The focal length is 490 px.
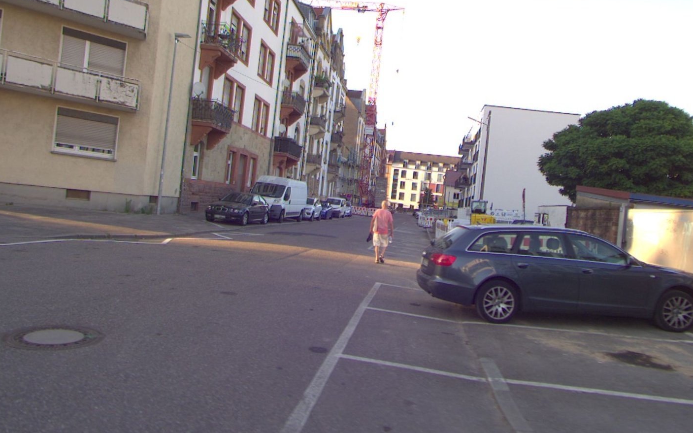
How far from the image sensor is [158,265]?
9.01 m

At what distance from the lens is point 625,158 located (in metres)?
19.0

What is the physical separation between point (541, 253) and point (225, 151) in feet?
73.6

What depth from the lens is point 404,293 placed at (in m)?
9.01

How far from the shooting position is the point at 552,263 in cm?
711

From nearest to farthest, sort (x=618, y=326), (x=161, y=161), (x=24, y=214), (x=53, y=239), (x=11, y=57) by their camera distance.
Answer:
(x=618, y=326)
(x=53, y=239)
(x=24, y=214)
(x=11, y=57)
(x=161, y=161)

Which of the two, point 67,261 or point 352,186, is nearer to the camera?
point 67,261

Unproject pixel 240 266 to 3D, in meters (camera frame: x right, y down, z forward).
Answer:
(-2.09, 0.95, 9.81)

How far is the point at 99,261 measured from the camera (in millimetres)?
8841

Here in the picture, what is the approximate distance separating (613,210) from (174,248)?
42.8 feet

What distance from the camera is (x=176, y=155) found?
2243cm

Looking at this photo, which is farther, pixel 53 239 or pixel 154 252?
pixel 53 239

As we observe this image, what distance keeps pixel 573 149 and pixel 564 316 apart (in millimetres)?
14563

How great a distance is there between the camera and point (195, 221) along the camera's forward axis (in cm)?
2040

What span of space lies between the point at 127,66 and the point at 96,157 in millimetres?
3612

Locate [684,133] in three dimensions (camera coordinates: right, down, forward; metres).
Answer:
(14.08, -3.33, 19.30)

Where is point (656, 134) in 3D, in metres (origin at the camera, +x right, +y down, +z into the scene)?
(12.63, -3.23, 18.97)

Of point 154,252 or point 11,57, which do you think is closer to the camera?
point 154,252

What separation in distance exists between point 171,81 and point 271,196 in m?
7.86

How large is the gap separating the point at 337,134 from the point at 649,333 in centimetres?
5048

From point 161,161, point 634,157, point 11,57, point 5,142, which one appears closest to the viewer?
point 11,57

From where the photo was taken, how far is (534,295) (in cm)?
712

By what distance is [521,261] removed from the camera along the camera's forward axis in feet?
23.4
